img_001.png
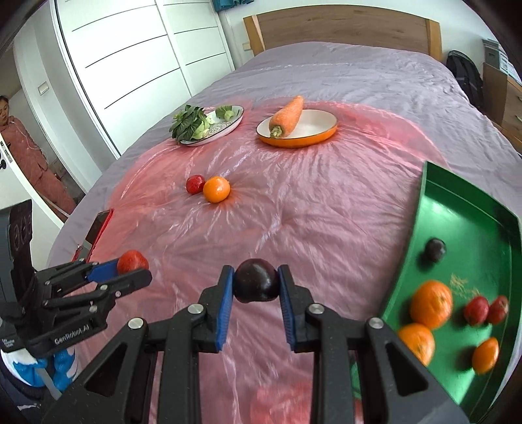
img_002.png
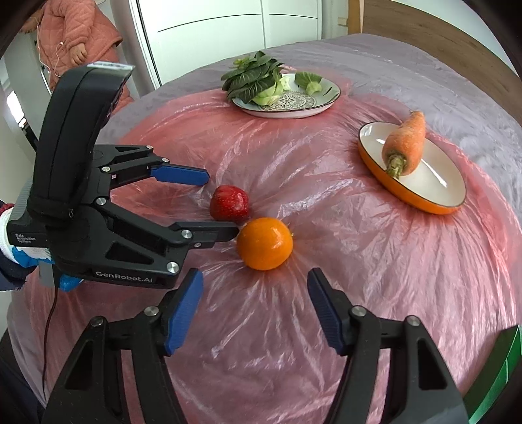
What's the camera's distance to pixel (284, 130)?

The distance from the camera to pixel (284, 130) is 23.9 cm.

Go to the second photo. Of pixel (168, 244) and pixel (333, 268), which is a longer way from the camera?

Comparing pixel (333, 268) and pixel (168, 244), the more distant object is pixel (333, 268).

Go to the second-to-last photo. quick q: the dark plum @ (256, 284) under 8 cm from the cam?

No.

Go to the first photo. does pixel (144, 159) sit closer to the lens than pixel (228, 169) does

No.

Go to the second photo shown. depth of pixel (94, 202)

The estimated depth of pixel (94, 202) from the camera is 9.6 cm.

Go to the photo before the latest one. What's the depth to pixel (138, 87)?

Along the camera's viewing axis, pixel (138, 87) is 86.6 cm out.

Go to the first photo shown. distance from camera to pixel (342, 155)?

Pixel (342, 155) sits 28.8 cm from the camera.

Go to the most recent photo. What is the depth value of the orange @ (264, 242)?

Judging by eye, the orange @ (264, 242) is 14.0 cm from the camera.

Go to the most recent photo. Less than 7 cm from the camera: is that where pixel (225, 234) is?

No.

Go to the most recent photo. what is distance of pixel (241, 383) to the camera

The z-distance from the camera to pixel (241, 383) is 10.1 cm.

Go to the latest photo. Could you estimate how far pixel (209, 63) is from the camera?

From the lens, pixel (209, 63) is about 80.6 cm away.

